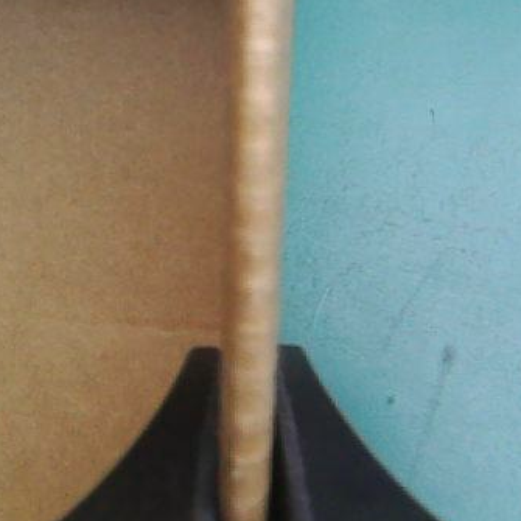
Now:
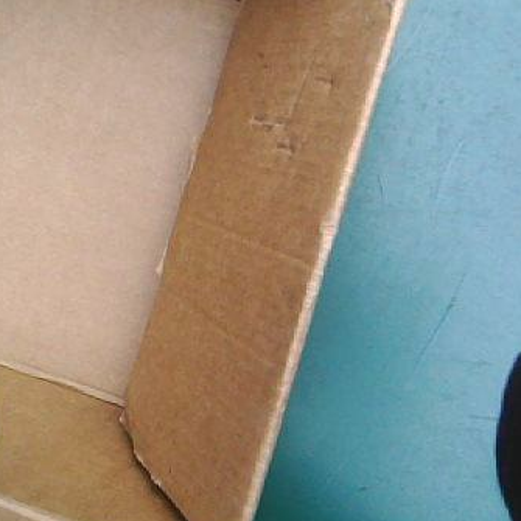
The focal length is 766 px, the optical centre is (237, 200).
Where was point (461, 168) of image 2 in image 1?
[328, 307]
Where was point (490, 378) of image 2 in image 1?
hidden
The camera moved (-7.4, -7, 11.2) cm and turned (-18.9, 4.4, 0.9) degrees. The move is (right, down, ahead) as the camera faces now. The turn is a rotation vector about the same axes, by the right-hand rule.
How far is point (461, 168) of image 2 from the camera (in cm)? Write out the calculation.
Same point in image 1: (328, 307)
Lens distortion: small
Corrected for the turn = (328, 307) rotated by (18.9, -4.4, -0.9) degrees = (268, 51)
Disparity in x = 268 - 461 = -193 px
Pixels from centre = 268 - 237 = 31 px
Depth = (focal length · move right - pixels from centre · move ahead) / disparity = (766 · (-7.4) - 31 · 11.2) / (-193) = (-5668.4 - 347.2) / (-193) = -6015.6 / (-193) = 31.2 cm
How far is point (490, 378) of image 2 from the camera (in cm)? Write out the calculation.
Same point in image 1: hidden, so can't triangulate
Depth ≈ 30.6 cm
